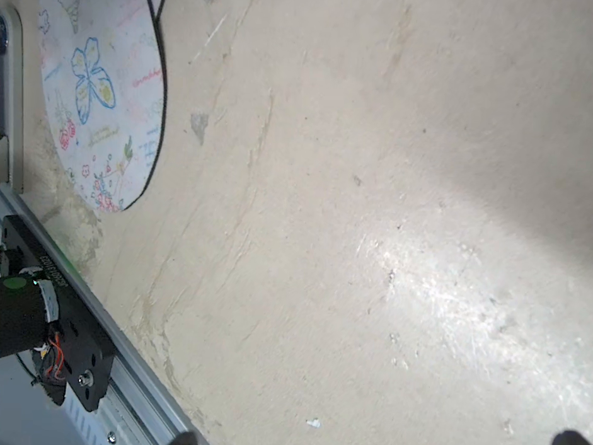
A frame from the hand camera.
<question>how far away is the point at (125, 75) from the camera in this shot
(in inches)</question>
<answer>12.3in</answer>
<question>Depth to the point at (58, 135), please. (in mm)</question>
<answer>397mm</answer>
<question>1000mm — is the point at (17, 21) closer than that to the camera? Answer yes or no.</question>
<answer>yes</answer>
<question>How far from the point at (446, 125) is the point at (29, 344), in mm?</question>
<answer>401mm</answer>
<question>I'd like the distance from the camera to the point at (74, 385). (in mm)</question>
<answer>414mm</answer>
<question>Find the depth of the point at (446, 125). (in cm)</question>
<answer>15.9cm</answer>
